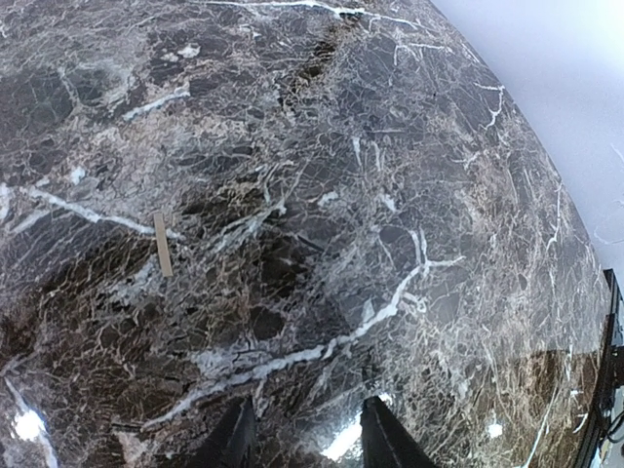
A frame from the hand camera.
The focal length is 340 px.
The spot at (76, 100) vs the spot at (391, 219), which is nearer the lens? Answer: spot at (76, 100)
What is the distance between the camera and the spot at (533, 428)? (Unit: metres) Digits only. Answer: 0.218
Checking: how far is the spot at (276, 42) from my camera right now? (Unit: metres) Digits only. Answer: 0.222
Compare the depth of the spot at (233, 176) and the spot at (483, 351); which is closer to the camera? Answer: spot at (233, 176)
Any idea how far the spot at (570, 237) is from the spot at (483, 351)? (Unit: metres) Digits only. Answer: 0.296
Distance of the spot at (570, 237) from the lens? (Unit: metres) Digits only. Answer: 0.364
